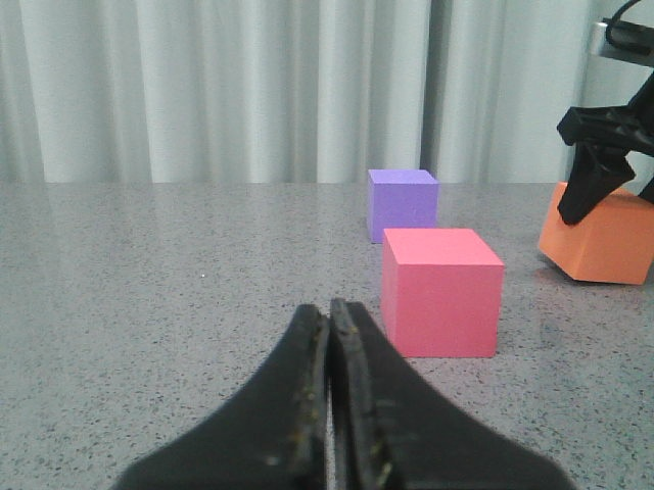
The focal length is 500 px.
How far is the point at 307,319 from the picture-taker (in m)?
0.11

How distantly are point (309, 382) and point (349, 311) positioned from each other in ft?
0.11

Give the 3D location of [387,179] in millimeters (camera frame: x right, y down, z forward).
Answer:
(58, -41, 481)

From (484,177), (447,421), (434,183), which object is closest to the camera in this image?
(447,421)

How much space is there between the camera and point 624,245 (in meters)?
0.38

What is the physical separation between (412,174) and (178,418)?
33.1 cm

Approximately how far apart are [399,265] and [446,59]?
1.597 feet

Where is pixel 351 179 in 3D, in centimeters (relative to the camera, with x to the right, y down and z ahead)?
(3.4, -6.3, 73.1)

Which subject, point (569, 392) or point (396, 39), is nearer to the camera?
point (569, 392)

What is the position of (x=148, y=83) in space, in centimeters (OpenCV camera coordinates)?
(-23.5, -18.3, 66.2)

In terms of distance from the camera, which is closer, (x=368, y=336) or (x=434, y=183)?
(x=368, y=336)

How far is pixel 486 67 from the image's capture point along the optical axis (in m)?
0.70

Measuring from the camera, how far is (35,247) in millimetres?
465

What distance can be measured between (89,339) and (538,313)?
0.30 m

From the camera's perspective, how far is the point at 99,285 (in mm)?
389

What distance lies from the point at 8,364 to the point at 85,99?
49.1 cm

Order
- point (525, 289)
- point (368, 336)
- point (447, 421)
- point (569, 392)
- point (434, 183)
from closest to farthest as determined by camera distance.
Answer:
point (447, 421) → point (368, 336) → point (569, 392) → point (525, 289) → point (434, 183)

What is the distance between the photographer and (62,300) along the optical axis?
0.36 metres

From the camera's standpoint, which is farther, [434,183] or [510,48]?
[510,48]

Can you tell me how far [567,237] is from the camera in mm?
404

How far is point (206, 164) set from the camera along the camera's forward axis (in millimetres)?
734

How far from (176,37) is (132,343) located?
0.48m

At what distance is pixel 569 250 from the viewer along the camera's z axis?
40.1 centimetres
